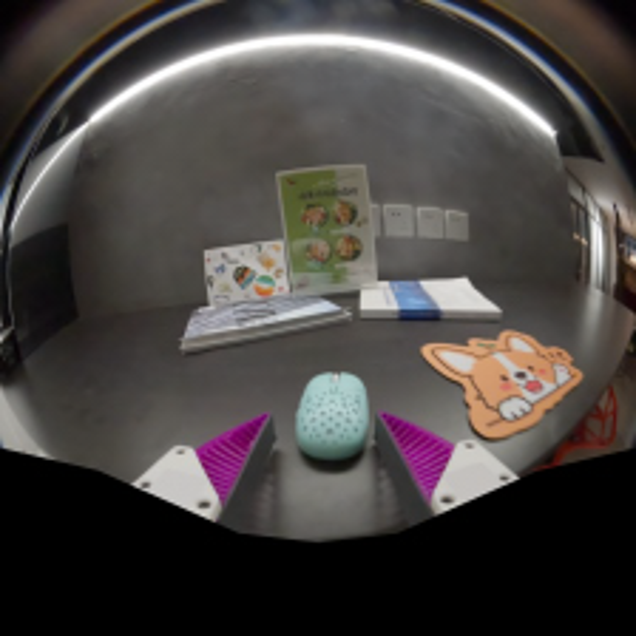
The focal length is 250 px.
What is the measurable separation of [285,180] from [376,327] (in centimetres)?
39.2

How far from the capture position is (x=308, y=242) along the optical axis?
56.5 centimetres

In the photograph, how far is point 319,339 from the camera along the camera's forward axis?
0.390 metres

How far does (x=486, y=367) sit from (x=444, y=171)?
62.6 centimetres

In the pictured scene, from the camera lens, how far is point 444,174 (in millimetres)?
589

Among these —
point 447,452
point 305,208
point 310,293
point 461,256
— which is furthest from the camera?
point 461,256

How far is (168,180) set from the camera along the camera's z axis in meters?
0.543

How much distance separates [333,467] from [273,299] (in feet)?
1.513

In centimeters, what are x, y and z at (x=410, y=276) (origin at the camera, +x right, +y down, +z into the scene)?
(26.7, -11.8, 68.4)

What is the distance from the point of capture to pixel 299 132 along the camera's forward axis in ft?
1.754

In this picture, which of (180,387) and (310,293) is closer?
(180,387)

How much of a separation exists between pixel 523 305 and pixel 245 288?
0.735m

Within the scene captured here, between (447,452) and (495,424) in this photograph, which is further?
(495,424)

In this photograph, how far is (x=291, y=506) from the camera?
129 mm

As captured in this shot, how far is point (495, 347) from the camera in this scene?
0.997 feet

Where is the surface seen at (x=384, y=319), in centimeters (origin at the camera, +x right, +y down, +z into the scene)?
(12.2, 0.4, 44.9)

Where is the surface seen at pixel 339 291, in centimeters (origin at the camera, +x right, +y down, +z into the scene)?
(5.1, -6.4, 60.6)

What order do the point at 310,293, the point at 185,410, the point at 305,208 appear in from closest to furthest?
the point at 185,410, the point at 305,208, the point at 310,293

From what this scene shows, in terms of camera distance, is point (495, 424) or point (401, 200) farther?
point (401, 200)

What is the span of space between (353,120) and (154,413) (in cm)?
78.2

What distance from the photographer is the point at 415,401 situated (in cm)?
22.7

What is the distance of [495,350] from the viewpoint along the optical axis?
11.60 inches

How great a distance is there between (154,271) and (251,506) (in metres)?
0.724
